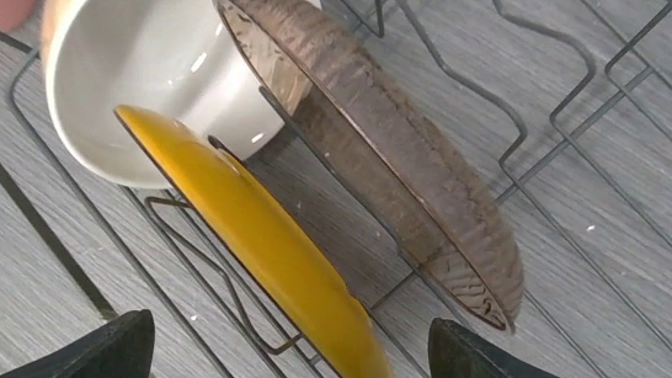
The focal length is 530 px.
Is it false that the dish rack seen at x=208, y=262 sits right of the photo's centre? Yes
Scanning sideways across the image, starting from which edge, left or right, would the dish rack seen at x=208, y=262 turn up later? Right
